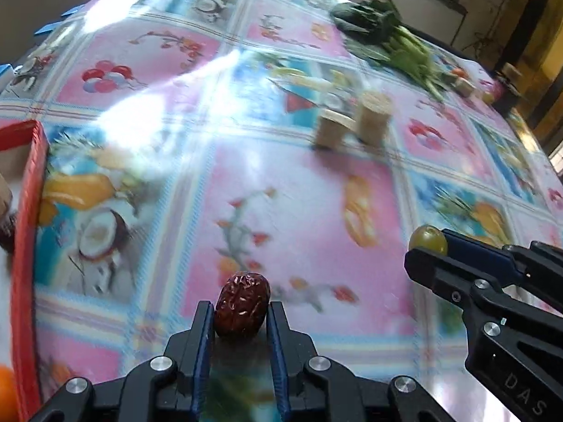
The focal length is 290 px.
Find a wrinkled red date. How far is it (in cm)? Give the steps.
Pixel: (244, 295)
Endpoints: (233, 340), (249, 272)
Span in the image = √((249 - 233)² + (340 - 272)²) = 70 px
True span ≈ 3.0 cm
Depth = focal length · true span / span in the image = 290 · 3.0 / 70 = 12.4 cm
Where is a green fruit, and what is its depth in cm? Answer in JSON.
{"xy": [427, 237], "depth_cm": 12.6}
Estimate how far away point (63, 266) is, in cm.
13.4
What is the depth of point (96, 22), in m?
0.207
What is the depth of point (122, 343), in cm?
12.0
